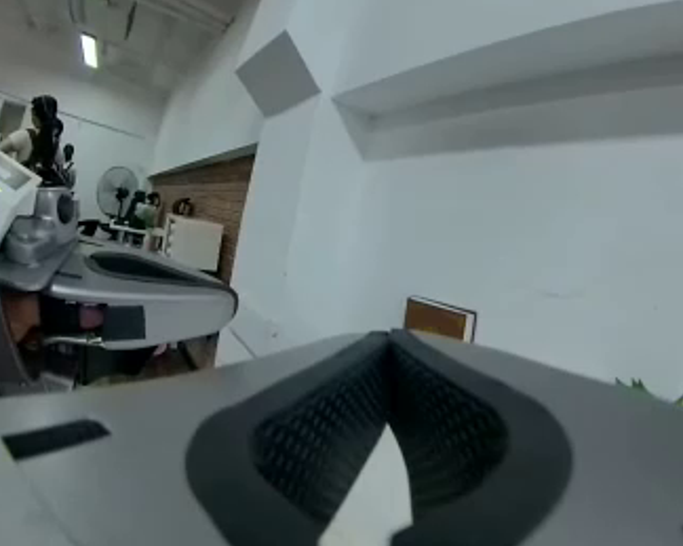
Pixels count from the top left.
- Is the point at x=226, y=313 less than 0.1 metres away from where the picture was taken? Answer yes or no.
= no
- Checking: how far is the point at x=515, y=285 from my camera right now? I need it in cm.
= 57.8
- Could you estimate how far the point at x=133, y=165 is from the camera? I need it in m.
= 4.792
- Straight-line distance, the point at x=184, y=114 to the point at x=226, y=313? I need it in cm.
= 372.7
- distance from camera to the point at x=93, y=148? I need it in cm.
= 435.0
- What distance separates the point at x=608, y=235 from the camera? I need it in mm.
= 436
